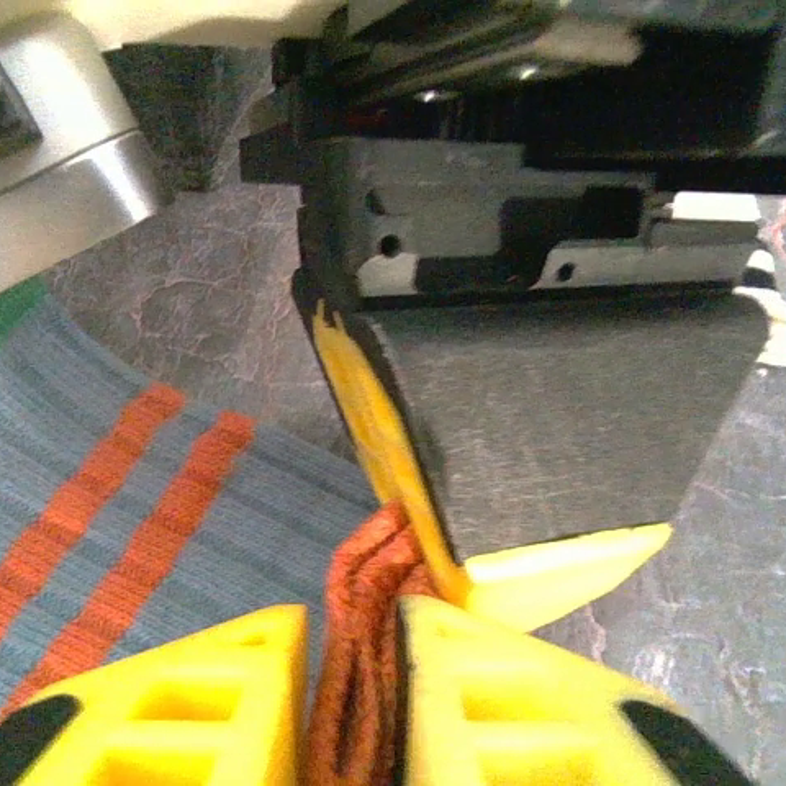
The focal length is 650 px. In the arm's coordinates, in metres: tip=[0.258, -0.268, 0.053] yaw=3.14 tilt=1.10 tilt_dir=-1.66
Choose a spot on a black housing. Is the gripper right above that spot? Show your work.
Black housing: at (562, 411)
Where the gripper would land: (343, 643)
Offset right in the picture ≈ 0.023 m
Offset up in the picture ≈ 0.019 m
Picture right, in the arm's axes = (cos(yaw), sin(yaw)) = (cos(3.14), sin(3.14)) = (-1.000, 0.002)
Picture up, in the arm's axes = (-sin(yaw), cos(yaw)) = (-0.002, -1.000)
Move = offset right · picture right + offset up · picture up = 0.023 · (-1.000, 0.002) + 0.019 · (-0.002, -1.000) = (-0.023, -0.019) m
Goal = tip + move = (0.258, -0.268) + (-0.023, -0.019) = (0.235, -0.287) m
Distance to move = √((-0.023)² + (-0.019)²) = 0.030 m
Lined up (within 0.02 m)? 0.030 ≥ 0.02, so no
